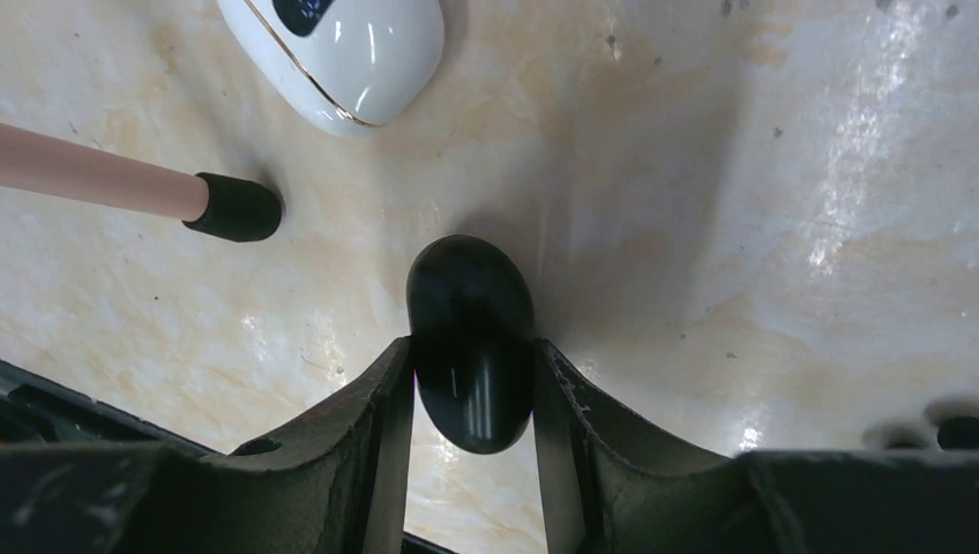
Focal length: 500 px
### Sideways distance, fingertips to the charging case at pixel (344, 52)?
2.7 centimetres left

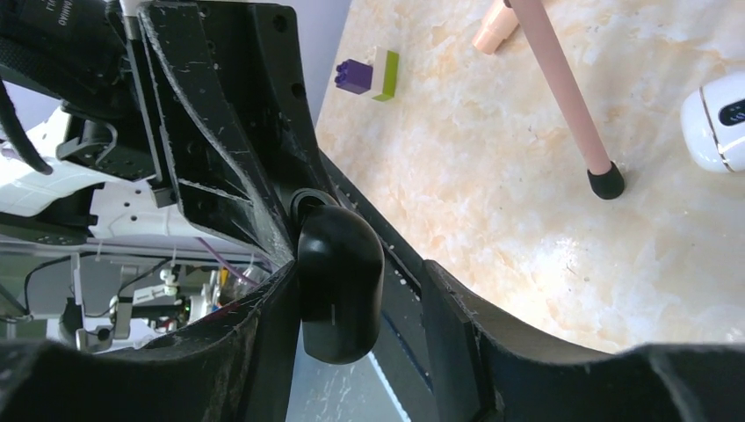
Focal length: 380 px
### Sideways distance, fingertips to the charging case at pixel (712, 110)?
19.2 centimetres right

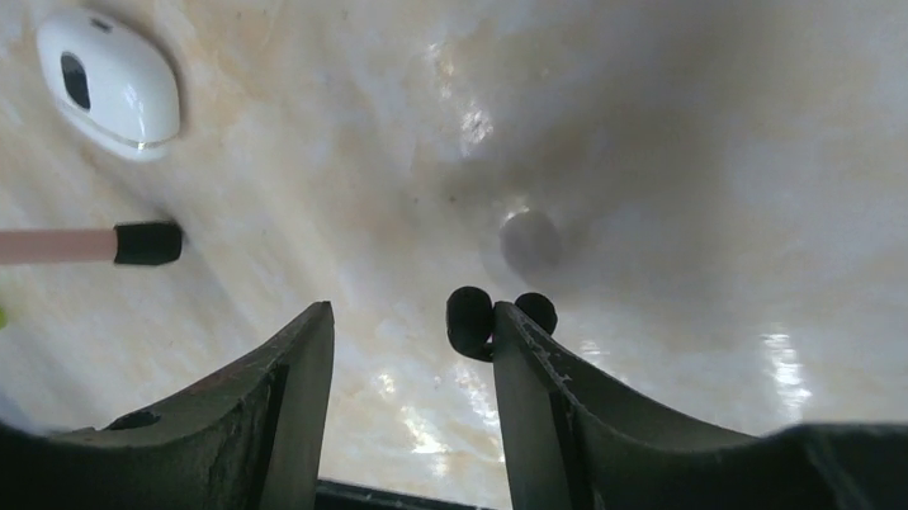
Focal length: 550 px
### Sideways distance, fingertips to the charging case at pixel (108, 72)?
9.6 centimetres left

